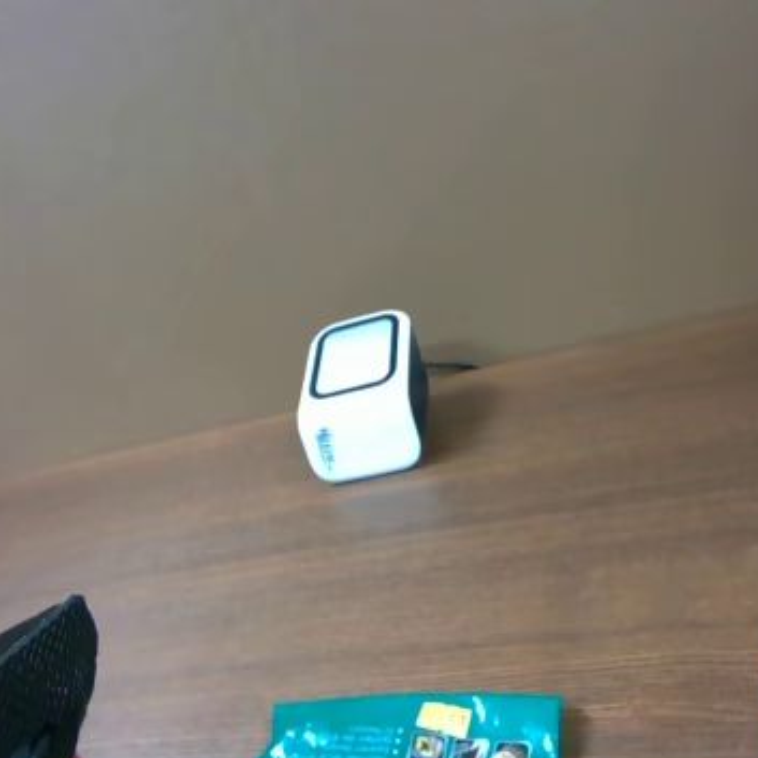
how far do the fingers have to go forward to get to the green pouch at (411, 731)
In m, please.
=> Approximately 0.127 m.
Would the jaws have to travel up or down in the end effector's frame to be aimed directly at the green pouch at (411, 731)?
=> Down.
